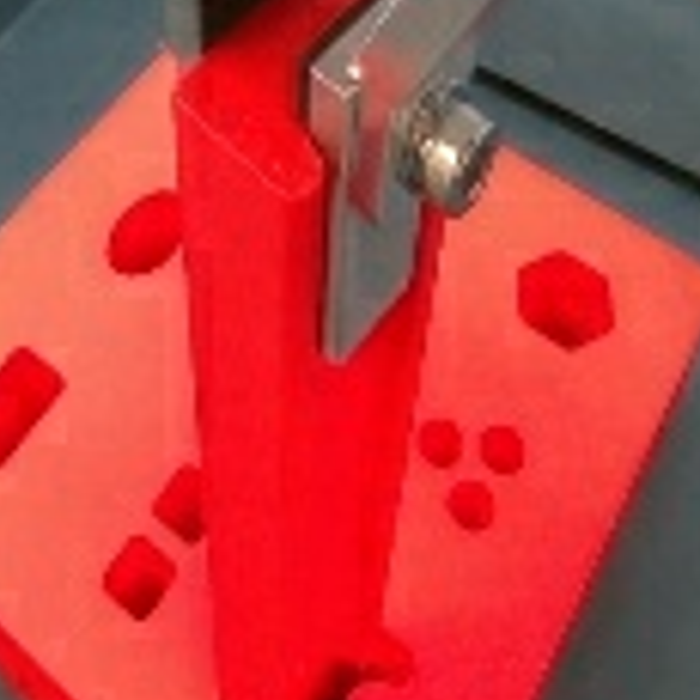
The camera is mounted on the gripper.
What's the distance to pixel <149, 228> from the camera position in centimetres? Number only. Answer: 36.8
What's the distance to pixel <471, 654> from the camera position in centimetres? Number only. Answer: 27.6
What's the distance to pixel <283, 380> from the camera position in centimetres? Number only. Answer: 14.4
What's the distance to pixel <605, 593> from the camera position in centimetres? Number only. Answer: 34.5
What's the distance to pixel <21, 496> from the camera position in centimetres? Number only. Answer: 29.2
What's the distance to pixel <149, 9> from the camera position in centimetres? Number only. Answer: 50.0
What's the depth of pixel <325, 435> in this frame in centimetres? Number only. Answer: 16.5
